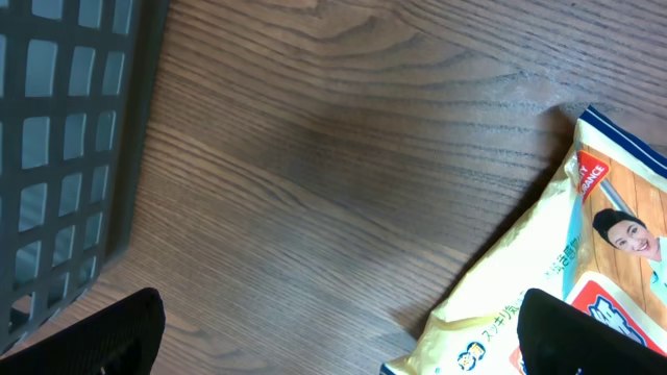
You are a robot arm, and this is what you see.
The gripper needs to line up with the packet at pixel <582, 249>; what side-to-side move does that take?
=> right 0.139 m
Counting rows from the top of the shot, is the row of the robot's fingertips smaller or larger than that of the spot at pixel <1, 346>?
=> smaller
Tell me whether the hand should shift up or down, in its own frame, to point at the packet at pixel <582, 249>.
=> down
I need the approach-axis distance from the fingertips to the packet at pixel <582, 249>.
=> 0.083 m
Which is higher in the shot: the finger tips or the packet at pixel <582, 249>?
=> the packet at pixel <582, 249>
